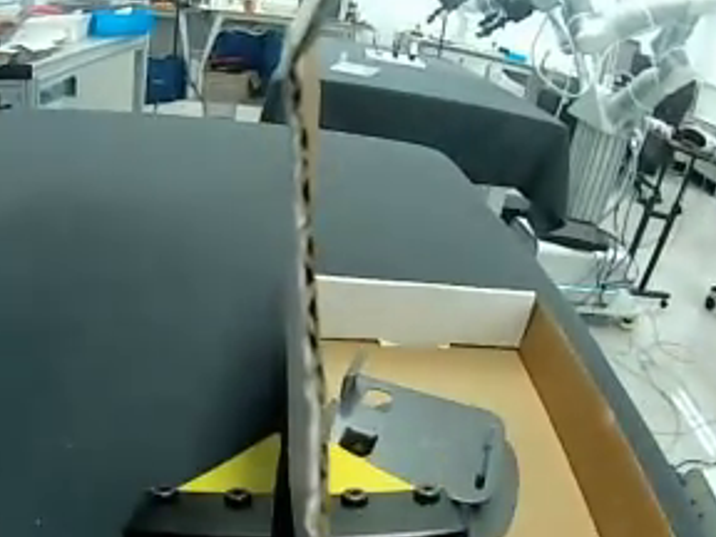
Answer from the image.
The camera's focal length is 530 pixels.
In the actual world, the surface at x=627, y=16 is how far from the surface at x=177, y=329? approximately 139.3 cm
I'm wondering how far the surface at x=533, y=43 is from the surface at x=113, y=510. approximately 430.0 cm
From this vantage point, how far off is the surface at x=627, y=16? approximately 115.2 cm
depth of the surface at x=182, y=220 approximately 40.9 cm
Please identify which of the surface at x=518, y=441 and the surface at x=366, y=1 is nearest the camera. the surface at x=518, y=441
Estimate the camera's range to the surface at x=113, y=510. approximately 17.8 cm
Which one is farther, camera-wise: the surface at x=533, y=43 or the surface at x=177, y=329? the surface at x=533, y=43
